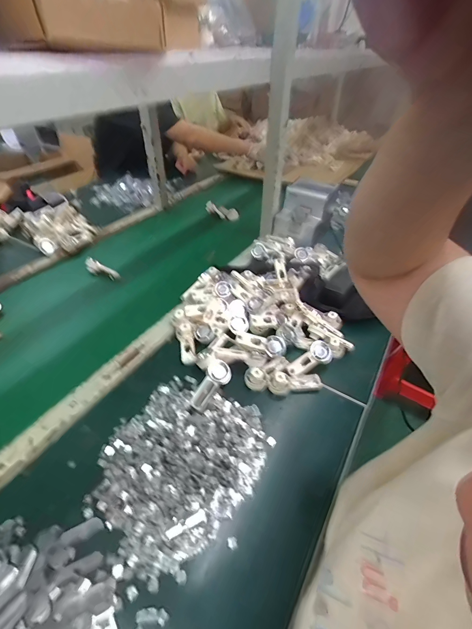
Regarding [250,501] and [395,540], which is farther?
[250,501]

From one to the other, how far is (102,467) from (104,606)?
0.156m

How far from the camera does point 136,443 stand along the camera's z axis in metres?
0.466

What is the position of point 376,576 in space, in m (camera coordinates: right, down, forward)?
(0.107, 0.200, 0.234)

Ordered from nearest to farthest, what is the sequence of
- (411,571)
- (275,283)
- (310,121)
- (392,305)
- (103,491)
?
(411,571), (392,305), (103,491), (275,283), (310,121)

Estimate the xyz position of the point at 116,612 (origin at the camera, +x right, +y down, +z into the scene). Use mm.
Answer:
(-130, 325, 335)

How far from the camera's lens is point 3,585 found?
0.344 m

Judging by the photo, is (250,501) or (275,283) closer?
(250,501)

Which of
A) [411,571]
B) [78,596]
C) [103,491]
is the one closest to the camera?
[411,571]

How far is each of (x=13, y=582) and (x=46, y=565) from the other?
0.032 m

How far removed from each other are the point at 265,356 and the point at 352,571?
0.365 meters

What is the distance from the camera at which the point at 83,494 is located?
41.9 cm

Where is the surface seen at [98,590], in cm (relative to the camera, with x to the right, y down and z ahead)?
(-15.5, 31.2, 34.6)

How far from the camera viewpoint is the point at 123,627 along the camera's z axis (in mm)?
327

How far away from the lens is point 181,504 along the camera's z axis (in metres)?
0.414

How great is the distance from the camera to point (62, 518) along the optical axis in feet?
1.311

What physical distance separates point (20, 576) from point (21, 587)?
12 millimetres

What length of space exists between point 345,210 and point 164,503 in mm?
1040

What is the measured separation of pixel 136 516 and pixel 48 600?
111mm

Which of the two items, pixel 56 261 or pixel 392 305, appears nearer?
pixel 392 305

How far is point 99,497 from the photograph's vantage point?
16.48 inches

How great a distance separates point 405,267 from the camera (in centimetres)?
27.2

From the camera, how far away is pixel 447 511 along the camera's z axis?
215mm
